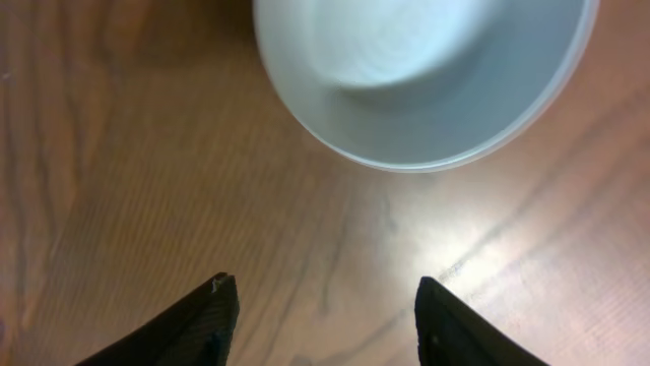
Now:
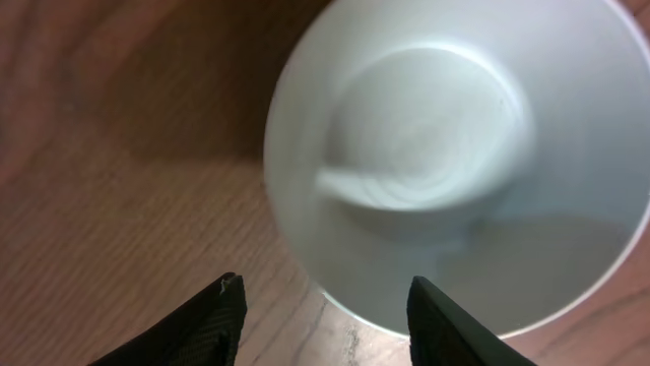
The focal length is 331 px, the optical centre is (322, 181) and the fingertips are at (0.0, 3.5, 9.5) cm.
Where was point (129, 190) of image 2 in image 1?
[179, 130]
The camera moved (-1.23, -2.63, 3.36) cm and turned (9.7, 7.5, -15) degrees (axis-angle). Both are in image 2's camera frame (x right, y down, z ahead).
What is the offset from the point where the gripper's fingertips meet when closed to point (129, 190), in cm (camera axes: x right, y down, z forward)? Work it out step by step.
In image 1: (179, 130)
Lens distortion: small
Without the rotation = (179, 130) rotated by (-9.7, -7.5, 15) degrees = (140, 142)
Shift in y = 142 - 190 = -48 px
Pixels from centre = 142 - 181 = -39 px
Depth = (focal length × move down - pixels from centre × move ahead) / shift = (331 × (-2.63) - (-39) × 3.36) / (-48) = (-870.53 - (-131.04)) / (-48) = -739.49 / (-48) = 15.4 cm
Right of the camera = (x - centre x) × depth / focal length = (129 - 322) × 15.4 / 331 = -9.0 cm
Down from the camera = (y - centre y) × depth / focal length = (190 - 181) × 15.4 / 331 = 0.4 cm
Offset = (right, down, depth) - fingertips = (-9.0, 0.4, 15.4) - (0.0, 3.5, 9.5) = (-9.0, -3.1, 5.9) cm
Between the fingers? no
